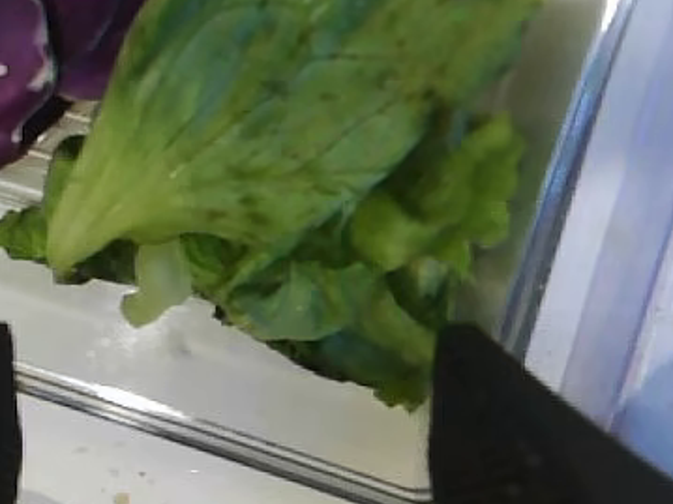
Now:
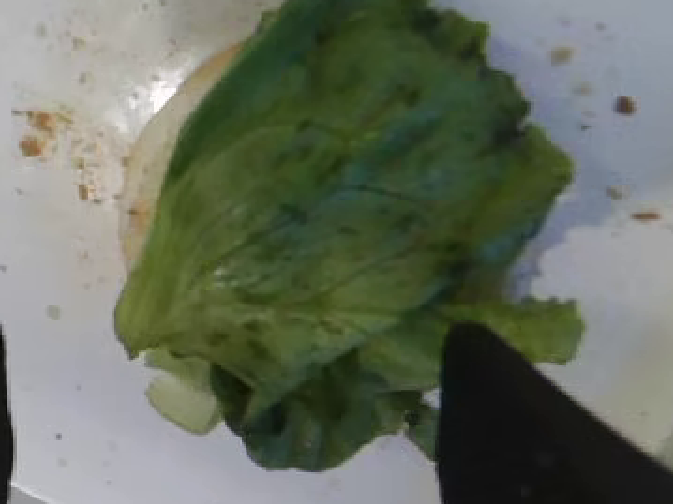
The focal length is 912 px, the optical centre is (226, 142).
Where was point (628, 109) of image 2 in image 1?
out of view
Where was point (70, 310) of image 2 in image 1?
out of view
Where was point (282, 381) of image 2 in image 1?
moved
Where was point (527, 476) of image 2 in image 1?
on the gripper
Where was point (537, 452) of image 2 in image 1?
on the gripper
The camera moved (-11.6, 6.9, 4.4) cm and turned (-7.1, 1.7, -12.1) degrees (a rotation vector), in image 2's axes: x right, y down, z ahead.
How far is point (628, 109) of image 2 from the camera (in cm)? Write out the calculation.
Match in image 1: out of view, so can't triangulate
Depth ≈ 18.9 cm
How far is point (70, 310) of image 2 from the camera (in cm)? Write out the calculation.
Match in image 1: out of view, so can't triangulate
Depth ≈ 22.4 cm
